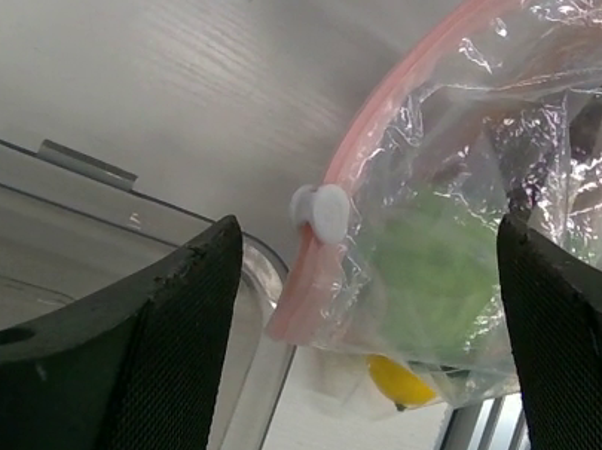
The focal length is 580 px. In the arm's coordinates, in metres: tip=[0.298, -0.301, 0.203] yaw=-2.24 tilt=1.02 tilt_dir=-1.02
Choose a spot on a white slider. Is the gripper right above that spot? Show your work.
White slider: at (318, 211)
Where the gripper would land: (340, 224)
Gap right in the picture ~ -0.007 m
Gap up in the picture ~ 0.004 m
Picture right, in the arm's axes = (cos(yaw), sin(yaw)) = (cos(-2.24), sin(-2.24)) = (-0.620, -0.784)
Picture up, in the arm's axes = (-sin(yaw), cos(yaw)) = (0.784, -0.620)
Move = gap right * picture right + gap up * picture up = -0.007 * (-0.620, -0.784) + 0.004 * (0.784, -0.620) = (0.007, 0.003) m
Target = tip + move = (0.298, -0.301) + (0.007, 0.003) = (0.305, -0.298) m
Distance to move = sqrt(0.007**2 + 0.003**2) = 0.008 m
Lined up (within 0.02 m)? 0.008 < 0.02, so yes
